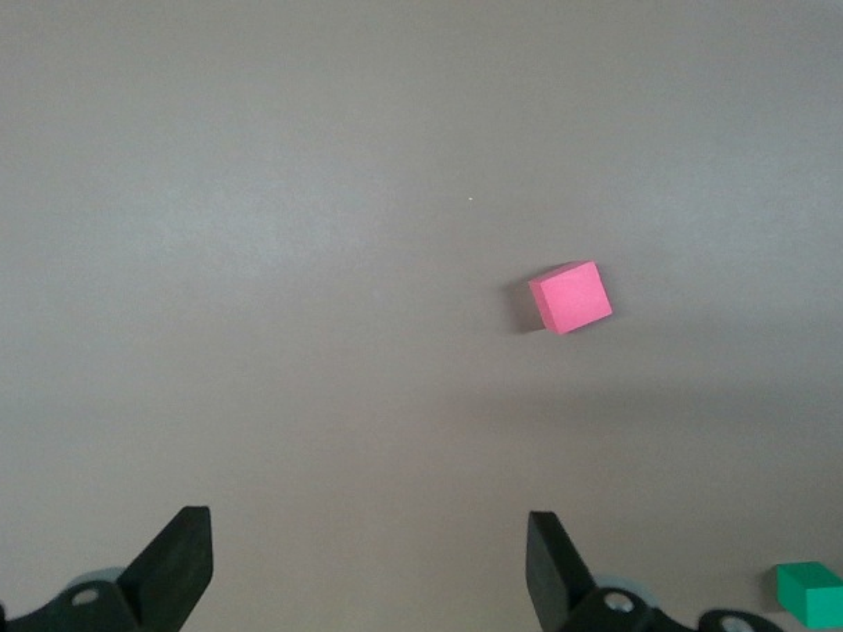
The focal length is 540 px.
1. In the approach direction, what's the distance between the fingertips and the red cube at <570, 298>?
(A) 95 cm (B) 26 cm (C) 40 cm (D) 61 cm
(C)
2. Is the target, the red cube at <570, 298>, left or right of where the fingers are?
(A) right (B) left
(A)
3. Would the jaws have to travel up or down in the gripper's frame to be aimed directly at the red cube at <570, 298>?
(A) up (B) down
(A)
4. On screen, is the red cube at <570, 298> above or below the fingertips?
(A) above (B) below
(A)
